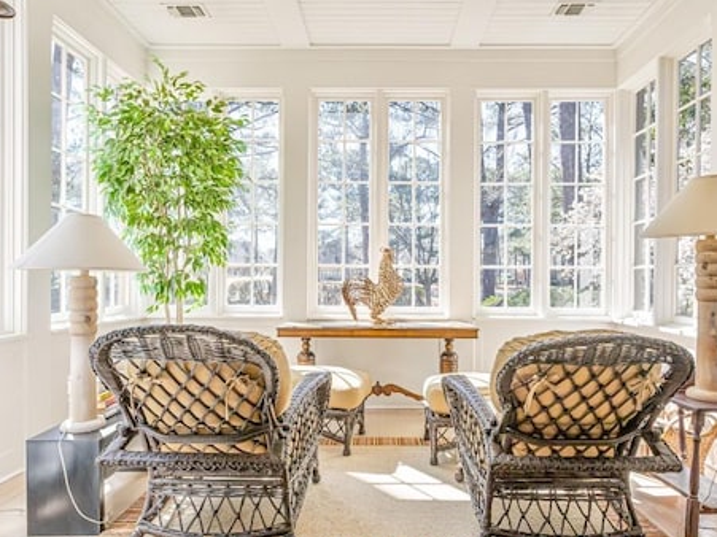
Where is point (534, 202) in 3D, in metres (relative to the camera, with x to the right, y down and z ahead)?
(1.50, -0.56, 5.26)

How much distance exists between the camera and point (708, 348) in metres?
2.63

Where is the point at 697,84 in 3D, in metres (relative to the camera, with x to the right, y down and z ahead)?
(2.18, -1.18, 4.05)

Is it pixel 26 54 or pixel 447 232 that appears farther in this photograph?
pixel 447 232

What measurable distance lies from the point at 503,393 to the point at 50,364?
268cm

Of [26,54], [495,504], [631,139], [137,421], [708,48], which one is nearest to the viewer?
[137,421]

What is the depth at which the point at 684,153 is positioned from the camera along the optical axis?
13.9 ft

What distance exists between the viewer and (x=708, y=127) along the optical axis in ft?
12.7

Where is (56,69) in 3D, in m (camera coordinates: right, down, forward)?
(-1.90, -1.25, 3.84)

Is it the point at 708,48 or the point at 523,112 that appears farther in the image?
the point at 523,112

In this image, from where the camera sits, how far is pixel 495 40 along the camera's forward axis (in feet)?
16.5

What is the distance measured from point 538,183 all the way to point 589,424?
3.36 meters

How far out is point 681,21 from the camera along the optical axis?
162 inches

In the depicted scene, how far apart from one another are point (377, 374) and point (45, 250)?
321 cm

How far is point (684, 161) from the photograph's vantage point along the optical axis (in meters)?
4.22

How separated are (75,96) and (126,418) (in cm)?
270

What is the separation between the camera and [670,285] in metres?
4.32

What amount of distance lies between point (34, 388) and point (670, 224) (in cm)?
332

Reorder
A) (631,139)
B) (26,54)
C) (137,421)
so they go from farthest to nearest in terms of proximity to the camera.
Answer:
(631,139), (26,54), (137,421)

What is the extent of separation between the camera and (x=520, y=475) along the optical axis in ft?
7.70

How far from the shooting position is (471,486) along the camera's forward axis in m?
2.54

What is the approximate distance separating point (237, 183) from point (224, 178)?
0.36 meters

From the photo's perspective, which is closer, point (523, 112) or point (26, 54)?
point (26, 54)
